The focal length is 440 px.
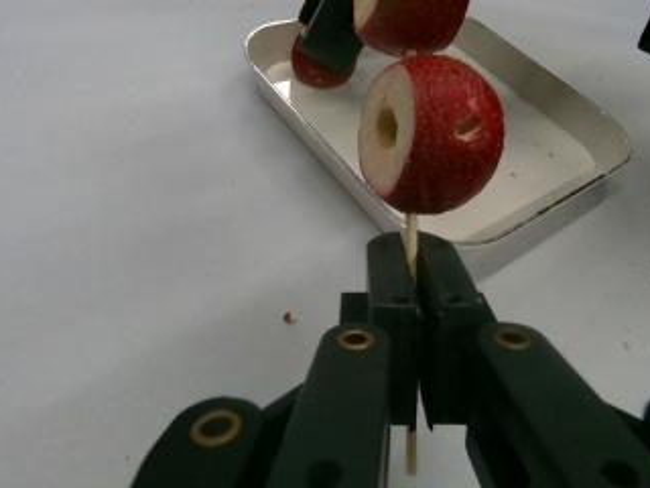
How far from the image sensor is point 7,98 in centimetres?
17.8

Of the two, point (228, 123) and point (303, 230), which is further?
point (228, 123)

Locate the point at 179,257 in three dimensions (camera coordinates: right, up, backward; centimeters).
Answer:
(-4.6, -0.4, -14.5)

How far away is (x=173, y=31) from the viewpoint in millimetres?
228

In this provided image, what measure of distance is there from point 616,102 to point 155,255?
0.28m

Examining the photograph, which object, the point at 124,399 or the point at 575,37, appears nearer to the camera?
the point at 124,399

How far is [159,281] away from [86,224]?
3.3 centimetres

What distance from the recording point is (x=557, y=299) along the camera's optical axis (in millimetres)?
158

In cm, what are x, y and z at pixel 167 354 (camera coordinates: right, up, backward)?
(-4.3, -3.1, -12.5)

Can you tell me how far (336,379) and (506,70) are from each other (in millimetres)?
241

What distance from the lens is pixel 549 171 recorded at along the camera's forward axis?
20.2 centimetres

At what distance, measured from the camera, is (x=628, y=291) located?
6.51 inches

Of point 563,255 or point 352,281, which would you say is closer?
point 352,281

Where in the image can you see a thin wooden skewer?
(413, 230)

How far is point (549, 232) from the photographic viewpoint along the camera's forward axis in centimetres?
17.9

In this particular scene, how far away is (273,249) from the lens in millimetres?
153

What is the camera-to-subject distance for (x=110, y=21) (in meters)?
0.22

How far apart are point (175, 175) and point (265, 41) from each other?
0.282ft
